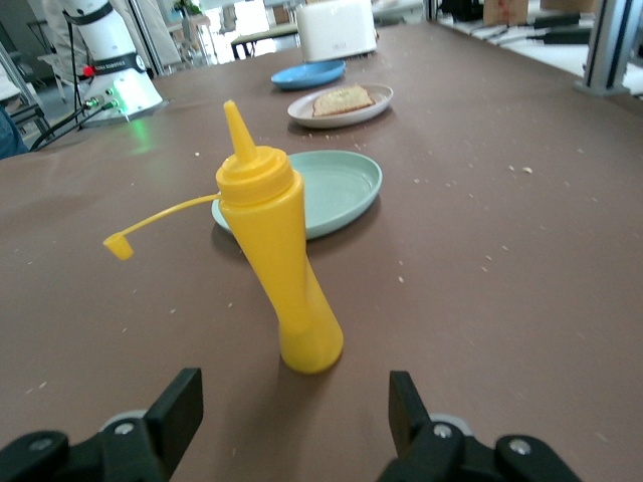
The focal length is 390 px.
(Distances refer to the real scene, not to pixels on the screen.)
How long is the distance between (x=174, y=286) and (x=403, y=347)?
0.758ft

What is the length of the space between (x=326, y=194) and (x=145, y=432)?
379mm

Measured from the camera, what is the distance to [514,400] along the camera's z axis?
224 millimetres

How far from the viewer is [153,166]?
68.9cm

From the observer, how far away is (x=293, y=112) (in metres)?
0.739

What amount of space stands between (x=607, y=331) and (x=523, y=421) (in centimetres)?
9.1

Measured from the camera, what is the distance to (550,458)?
0.096 metres

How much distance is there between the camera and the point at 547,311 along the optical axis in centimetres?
27.2

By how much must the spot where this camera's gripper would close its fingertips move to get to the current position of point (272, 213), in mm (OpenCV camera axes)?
(-13, -73, 19)

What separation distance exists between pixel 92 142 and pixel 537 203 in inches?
37.65

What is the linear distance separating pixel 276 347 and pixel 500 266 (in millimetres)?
192

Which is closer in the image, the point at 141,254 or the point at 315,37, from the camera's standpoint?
the point at 141,254

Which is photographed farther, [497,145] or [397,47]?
[397,47]

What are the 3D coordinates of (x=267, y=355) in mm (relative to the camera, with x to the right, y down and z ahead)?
(-41, 83, 285)

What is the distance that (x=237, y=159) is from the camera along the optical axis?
18.3 cm

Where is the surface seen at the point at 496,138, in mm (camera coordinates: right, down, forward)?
(236, -143, 528)

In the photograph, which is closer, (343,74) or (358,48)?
(343,74)

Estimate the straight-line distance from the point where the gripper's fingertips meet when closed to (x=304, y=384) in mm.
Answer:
102

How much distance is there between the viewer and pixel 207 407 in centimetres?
25.8

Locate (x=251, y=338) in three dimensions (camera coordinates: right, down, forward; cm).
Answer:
(-5.6, 7.5, 30.2)

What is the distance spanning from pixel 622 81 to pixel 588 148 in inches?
8.97

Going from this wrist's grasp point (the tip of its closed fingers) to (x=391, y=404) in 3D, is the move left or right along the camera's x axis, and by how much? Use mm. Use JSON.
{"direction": "right", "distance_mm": 36}

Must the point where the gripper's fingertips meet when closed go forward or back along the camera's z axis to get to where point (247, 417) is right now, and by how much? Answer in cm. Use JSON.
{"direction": "forward", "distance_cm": 8.3}

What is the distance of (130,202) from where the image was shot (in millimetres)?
573

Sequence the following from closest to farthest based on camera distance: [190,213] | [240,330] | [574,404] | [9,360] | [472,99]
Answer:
[574,404] → [240,330] → [9,360] → [190,213] → [472,99]

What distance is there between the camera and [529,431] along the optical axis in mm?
209

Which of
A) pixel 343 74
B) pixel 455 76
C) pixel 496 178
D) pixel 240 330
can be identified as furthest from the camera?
pixel 343 74
